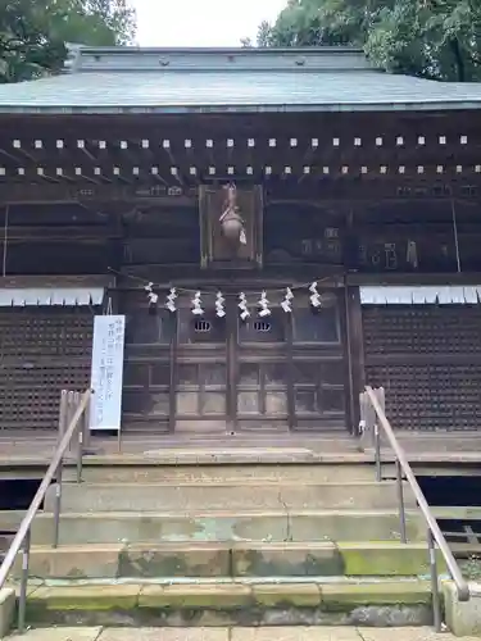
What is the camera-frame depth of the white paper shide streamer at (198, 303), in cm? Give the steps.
Edge pixels: (196, 291), (200, 315)
Physical size parallel to the image plane ~ 30.9 cm
Size in the image = sqrt((200 - 196)**2 + (315 - 291)**2) = 24 px
Focal length ~ 570 px
Depth = focal length * physical size / size in the image = 570 * 30.9 / 24 = 733.9 cm
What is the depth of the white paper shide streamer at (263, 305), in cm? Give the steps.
Edge pixels: (264, 290), (264, 317)
Physical size parallel to the image plane ~ 33.5 cm
Size in the image = 317 - 290 = 27 px
Depth = focal length * physical size / size in the image = 570 * 33.5 / 27 = 707.2 cm
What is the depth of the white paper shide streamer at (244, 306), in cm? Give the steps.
Edge pixels: (240, 292), (245, 319)
Physical size parallel to the image plane ~ 35.3 cm
Size in the image = sqrt((245 - 240)**2 + (319 - 292)**2) = 27 px
Depth = focal length * physical size / size in the image = 570 * 35.3 / 27 = 745.2 cm
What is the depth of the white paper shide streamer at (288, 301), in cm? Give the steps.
Edge pixels: (288, 286), (285, 312)
Physical size parallel to the image plane ~ 32.7 cm
Size in the image = sqrt((288 - 285)**2 + (312 - 286)**2) = 26 px
Depth = focal length * physical size / size in the image = 570 * 32.7 / 26 = 716.9 cm
